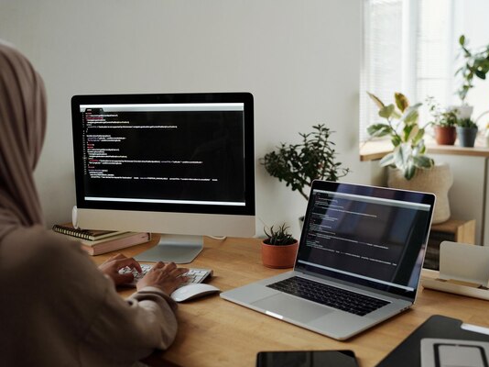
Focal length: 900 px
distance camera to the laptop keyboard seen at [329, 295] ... 2.00 m
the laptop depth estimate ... 2.07 m
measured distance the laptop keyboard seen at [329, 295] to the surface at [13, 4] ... 1.16 m
